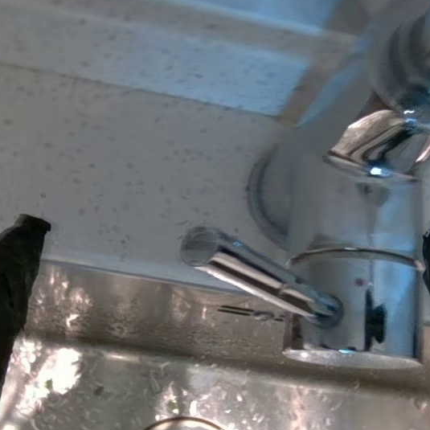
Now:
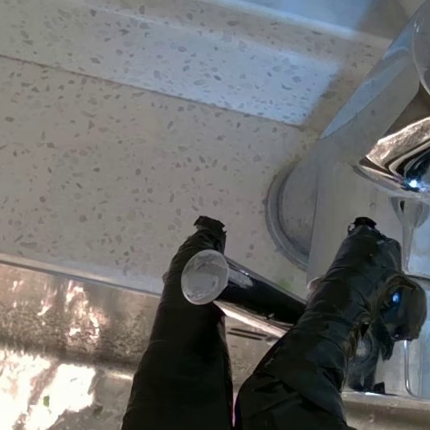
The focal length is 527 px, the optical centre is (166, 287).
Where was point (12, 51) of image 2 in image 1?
[7, 58]
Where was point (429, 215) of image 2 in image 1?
[389, 197]
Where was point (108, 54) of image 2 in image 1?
[97, 58]
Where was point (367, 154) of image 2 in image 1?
[334, 146]
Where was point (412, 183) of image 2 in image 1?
[374, 170]
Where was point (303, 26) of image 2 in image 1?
[275, 27]
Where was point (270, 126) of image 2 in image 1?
[249, 118]
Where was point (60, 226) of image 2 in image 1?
[61, 219]
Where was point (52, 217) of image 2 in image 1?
[53, 211]
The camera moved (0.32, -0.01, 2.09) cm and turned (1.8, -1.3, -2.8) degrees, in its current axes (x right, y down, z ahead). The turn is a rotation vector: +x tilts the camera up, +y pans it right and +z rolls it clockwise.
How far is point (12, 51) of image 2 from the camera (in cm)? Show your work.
Same point in image 1: (7, 58)
Lens distortion: small
With the camera's turn undone = (7, 58) rotated by (-1.8, 1.3, 2.8) degrees = (33, 72)
Shift in x = 33 - 12 = 21 px
Pixels from centre = 33 - 166 = -133 px
Depth = (focal length * move right - pixels from centre * move ahead) / shift = (527 * 0.32 - (-133) * 2.09) / 21 = (168.64 - (-277.97)) / 21 = 446.61 / 21 = 21.3 cm
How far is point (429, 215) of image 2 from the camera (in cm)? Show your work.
Same point in image 1: (389, 197)
Lens distortion: small
With the camera's turn undone = (389, 197) rotated by (-1.8, 1.3, 2.8) degrees = (406, 224)
Shift in x = 406 - 429 = -23 px
Pixels from centre = 406 - 166 = 240 px
Depth = (focal length * move right - pixels from centre * move ahead) / shift = (527 * 0.32 - 240 * 2.09) / (-23) = (168.64 - 501.6) / (-23) = -332.96 / (-23) = 14.5 cm
